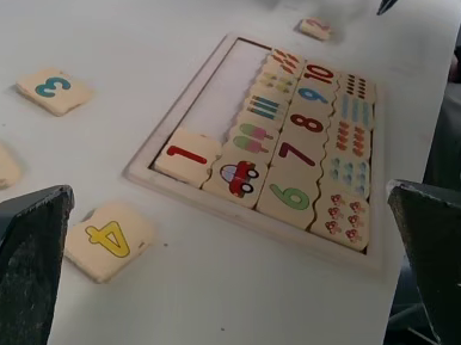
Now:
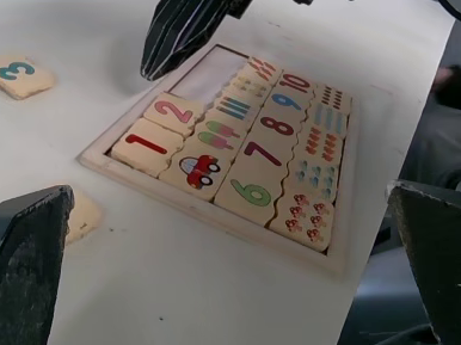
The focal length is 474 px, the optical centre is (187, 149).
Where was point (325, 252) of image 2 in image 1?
[364, 251]
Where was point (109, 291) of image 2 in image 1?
[172, 307]
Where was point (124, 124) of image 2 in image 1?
[163, 135]
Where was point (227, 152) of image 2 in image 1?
[263, 155]
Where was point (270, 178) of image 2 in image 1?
[306, 179]
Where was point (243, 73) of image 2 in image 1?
[267, 68]
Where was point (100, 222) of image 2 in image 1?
[155, 238]
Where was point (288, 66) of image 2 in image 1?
[310, 55]
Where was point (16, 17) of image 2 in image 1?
[42, 26]
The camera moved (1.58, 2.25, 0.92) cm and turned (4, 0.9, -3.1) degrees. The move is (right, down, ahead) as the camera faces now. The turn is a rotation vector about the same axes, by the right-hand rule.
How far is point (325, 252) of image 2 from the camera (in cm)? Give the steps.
In image 1: (364, 251)
Lens distortion: small
Corrected for the turn = (364, 251) rotated by (-4, -0.9, 3.1) degrees = (352, 295)
Disparity in y = 295 - 252 = 43 px
Pixels from centre = 295 - 149 = 146 px
Depth = (focal length × move down - pixels from centre × move ahead) / disparity = (474 × 2.25 - 146 × 0.92) / 43 = (1066.5 - 134.32) / 43 = 932.18 / 43 = 21.7 cm
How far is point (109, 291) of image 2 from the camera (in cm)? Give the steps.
In image 1: (172, 307)
Lens distortion: small
Corrected for the turn = (172, 307) rotated by (-4, -0.9, 3.1) degrees = (154, 344)
Disparity in y = 344 - 291 = 53 px
Pixels from centre = 344 - 149 = 195 px
Depth = (focal length × move down - pixels from centre × move ahead) / disparity = (474 × 2.25 - 195 × 0.92) / 53 = (1066.5 - 179.4) / 53 = 887.1 / 53 = 16.7 cm
